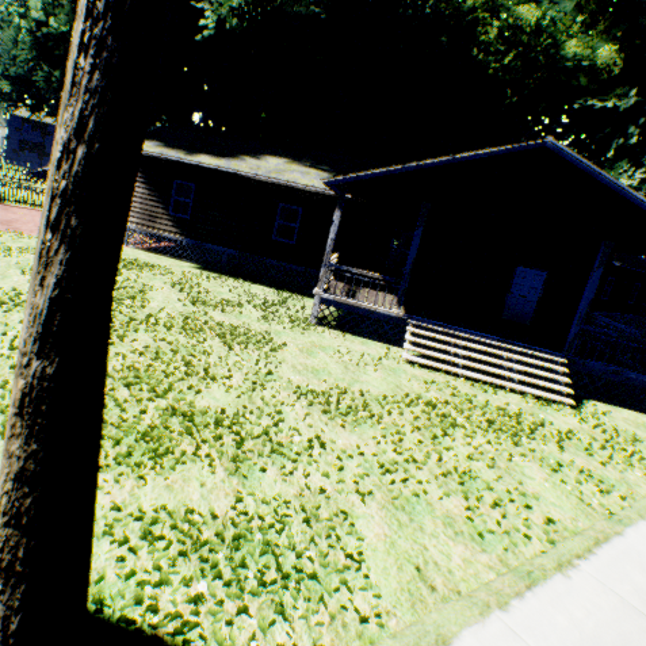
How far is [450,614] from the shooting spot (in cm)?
456

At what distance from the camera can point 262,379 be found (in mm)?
8760

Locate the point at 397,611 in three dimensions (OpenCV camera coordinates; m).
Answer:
(0.68, 2.77, 4.52)

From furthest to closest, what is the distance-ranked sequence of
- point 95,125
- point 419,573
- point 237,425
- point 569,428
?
point 569,428 → point 237,425 → point 419,573 → point 95,125

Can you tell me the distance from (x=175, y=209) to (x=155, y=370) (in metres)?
18.0

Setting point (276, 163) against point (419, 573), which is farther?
point (276, 163)

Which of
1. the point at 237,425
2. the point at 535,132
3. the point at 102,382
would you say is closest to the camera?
the point at 102,382

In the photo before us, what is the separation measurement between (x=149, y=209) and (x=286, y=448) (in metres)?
16.1

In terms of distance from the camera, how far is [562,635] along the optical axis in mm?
4718

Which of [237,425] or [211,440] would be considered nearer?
[211,440]

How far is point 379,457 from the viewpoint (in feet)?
23.7

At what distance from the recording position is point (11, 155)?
210 ft

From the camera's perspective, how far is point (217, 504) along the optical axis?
17.0ft

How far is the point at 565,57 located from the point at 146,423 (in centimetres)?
2744

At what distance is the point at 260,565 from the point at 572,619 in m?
3.25

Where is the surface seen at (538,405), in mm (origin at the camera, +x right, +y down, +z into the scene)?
(5417, 2061, 11873)

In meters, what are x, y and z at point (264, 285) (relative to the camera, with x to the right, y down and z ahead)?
(-2.62, -1.68, 18.62)

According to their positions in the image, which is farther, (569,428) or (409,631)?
(569,428)

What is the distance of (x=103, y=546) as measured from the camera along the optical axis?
165 inches

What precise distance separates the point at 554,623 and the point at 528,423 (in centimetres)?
611

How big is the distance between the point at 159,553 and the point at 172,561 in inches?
8.3

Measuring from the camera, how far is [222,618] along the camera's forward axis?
3854 mm

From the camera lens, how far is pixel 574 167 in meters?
12.3
